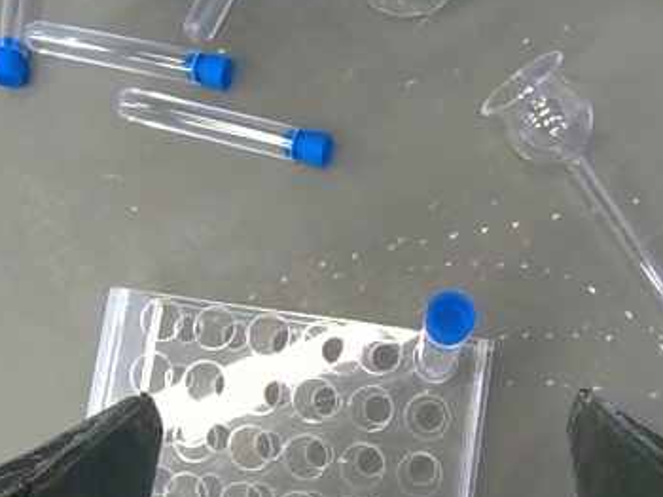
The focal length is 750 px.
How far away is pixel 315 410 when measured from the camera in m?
0.273

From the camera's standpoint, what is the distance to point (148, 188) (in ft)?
0.999

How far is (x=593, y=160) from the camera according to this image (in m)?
0.281

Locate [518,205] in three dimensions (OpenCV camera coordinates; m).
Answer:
(0.071, -0.016, 0.281)

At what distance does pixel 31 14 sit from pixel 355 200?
16.1 centimetres

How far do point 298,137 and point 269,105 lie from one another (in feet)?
0.082

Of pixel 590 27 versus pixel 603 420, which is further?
pixel 590 27

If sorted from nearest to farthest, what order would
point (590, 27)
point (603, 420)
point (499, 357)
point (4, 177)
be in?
point (603, 420) < point (499, 357) < point (590, 27) < point (4, 177)

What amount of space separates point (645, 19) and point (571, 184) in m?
0.073

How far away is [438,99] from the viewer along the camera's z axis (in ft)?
0.968

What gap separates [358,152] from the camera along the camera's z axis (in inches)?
11.62

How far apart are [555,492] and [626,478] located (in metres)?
0.155

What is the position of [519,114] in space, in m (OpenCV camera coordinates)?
(0.071, -0.050, 0.281)

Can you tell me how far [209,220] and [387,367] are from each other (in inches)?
3.57

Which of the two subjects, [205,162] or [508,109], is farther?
[205,162]

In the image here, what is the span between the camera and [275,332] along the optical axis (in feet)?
0.930

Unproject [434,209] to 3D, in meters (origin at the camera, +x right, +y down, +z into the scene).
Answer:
(0.040, -0.014, 0.286)

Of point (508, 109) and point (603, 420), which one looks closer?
point (603, 420)

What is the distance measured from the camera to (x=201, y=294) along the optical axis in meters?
0.292

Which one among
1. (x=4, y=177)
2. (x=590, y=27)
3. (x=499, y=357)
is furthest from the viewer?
(x=4, y=177)

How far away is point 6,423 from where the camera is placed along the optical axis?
0.292 metres

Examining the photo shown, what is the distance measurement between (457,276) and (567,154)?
0.059 metres

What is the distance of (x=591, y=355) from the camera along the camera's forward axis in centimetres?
26.5
